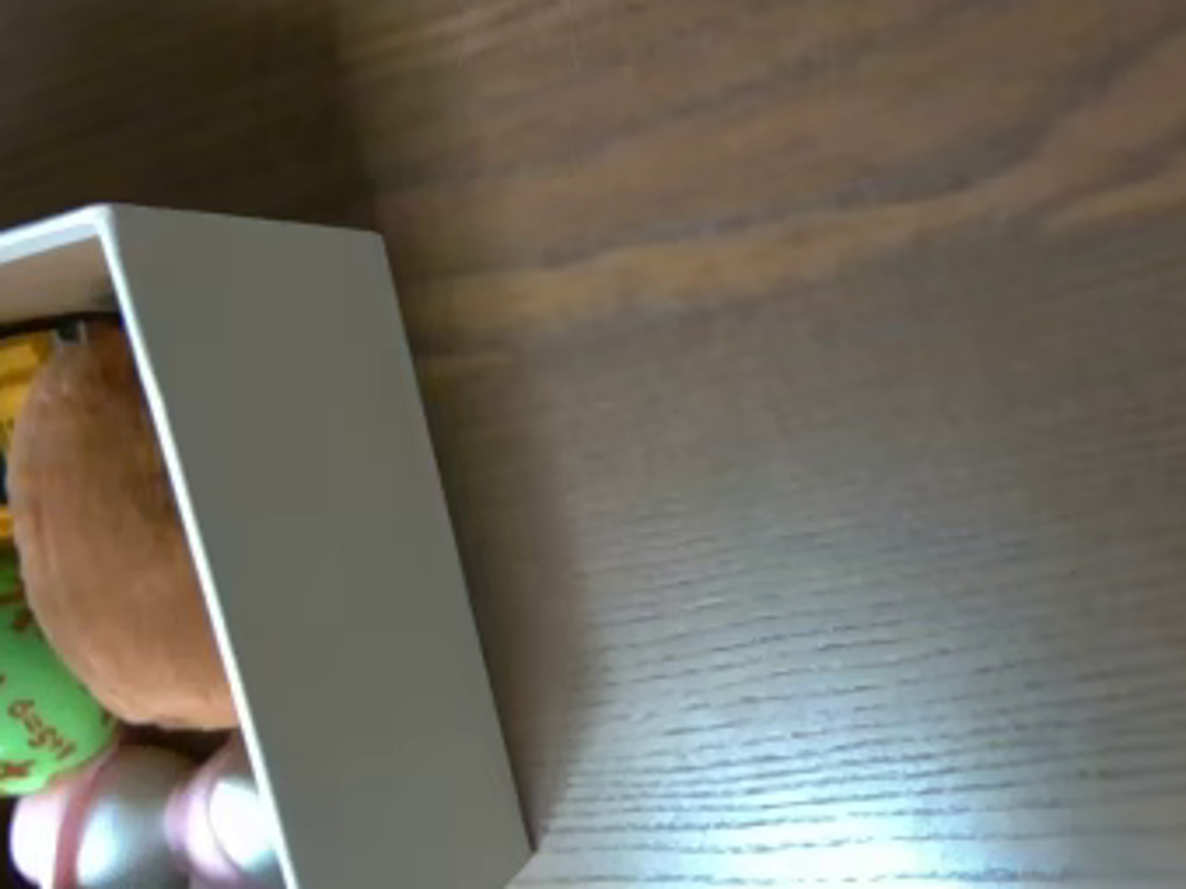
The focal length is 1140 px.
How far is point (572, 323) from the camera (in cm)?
30.2
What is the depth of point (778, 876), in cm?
32.0
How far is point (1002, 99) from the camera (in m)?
0.261
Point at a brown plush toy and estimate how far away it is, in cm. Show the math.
Pixel: (113, 600)
Endpoints: (47, 364), (152, 723)
Span in pixels = √((152 - 47)² + (723 - 364)²) = 374 px
Real span ≈ 8.7 cm
Depth = focal length × real span / span in pixels = 1140 × 8.7 / 374 = 26.5 cm
